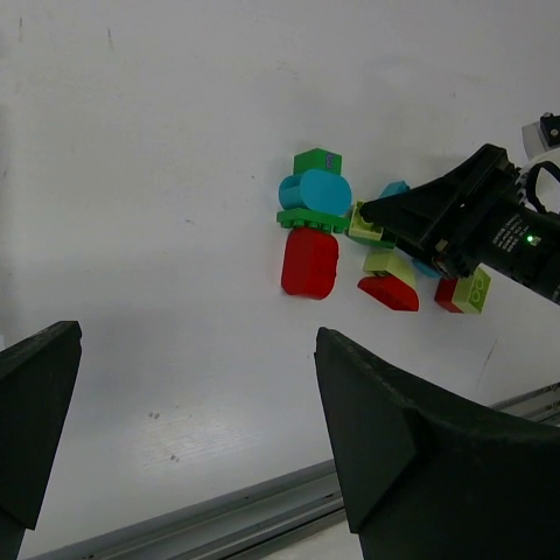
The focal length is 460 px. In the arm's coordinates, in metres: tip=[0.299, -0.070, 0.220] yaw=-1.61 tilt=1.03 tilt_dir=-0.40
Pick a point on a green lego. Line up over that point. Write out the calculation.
Green lego: pixel (319, 158)
Going straight down, the gripper lands at: (61, 318)
Offset right in the picture ≈ 0.214 m
Offset up in the picture ≈ 0.144 m
Picture right, in the arm's axes = (cos(yaw), sin(yaw)) = (cos(-1.61), sin(-1.61)) = (-0.039, -0.999)
Picture up, in the arm's axes = (-sin(yaw), cos(yaw)) = (0.999, -0.039)
Move = offset right · picture right + offset up · picture up = 0.214 · (-0.039, -0.999) + 0.144 · (0.999, -0.039) = (0.136, -0.219) m
New position = tip + move = (0.299, -0.070) + (0.136, -0.219) = (0.435, -0.289) m
Distance to move = √(0.136² + (-0.219)²) = 0.258 m
Lined up to begin with (within 0.02 m)? 0.258 ≥ 0.02, so no
